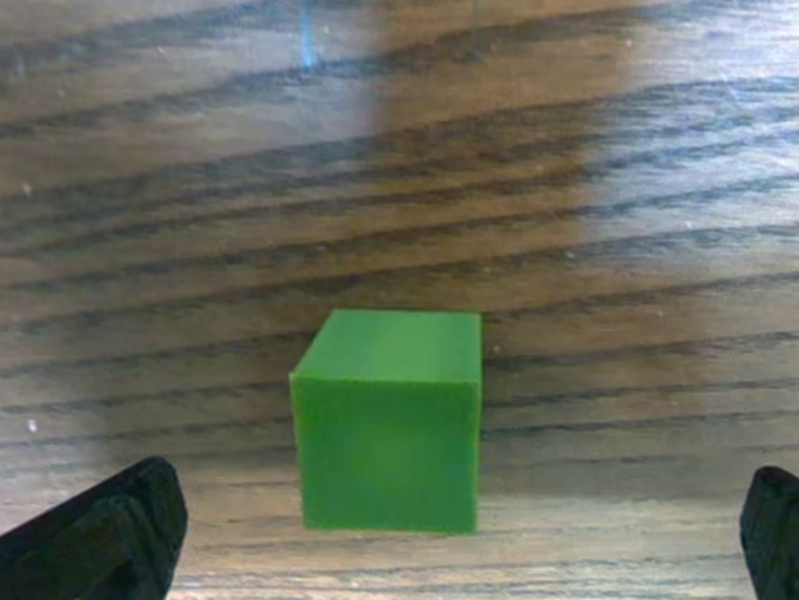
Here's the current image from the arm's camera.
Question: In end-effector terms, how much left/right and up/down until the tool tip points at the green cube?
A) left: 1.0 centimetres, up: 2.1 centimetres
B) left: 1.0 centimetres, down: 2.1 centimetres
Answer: A)

